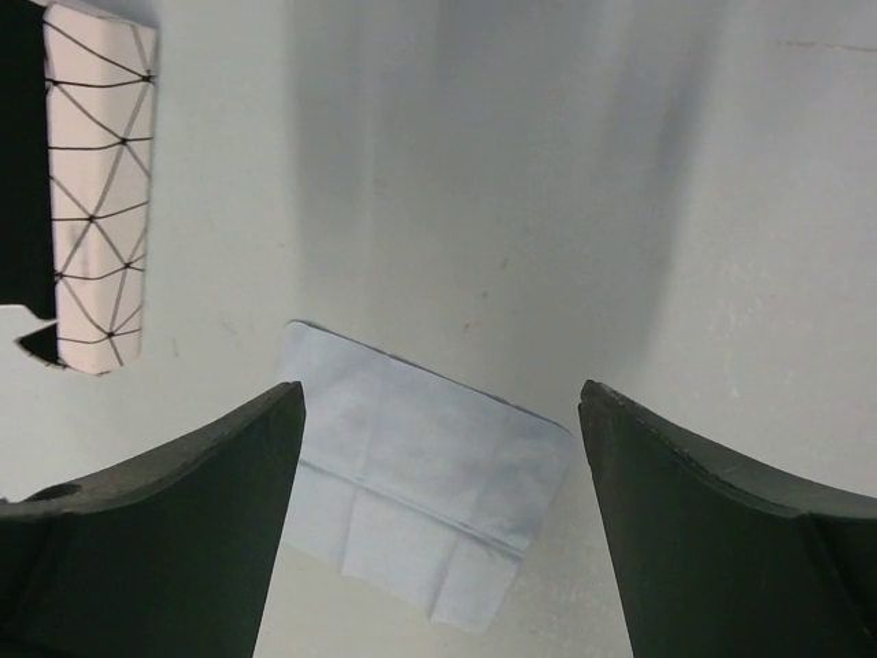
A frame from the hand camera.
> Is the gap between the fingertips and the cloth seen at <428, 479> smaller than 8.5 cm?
nope
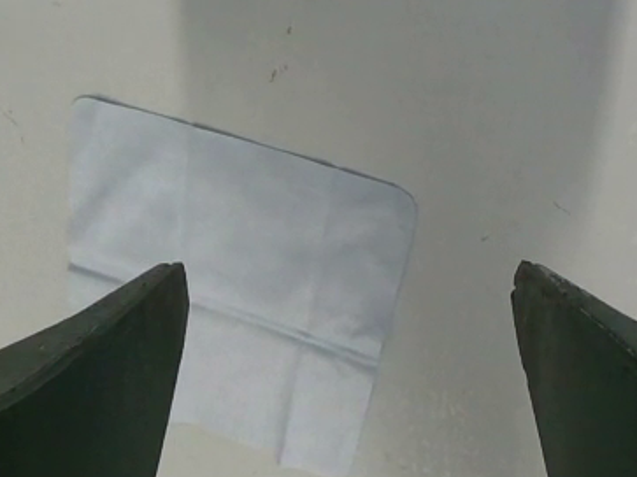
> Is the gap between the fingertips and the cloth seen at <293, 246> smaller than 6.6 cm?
nope
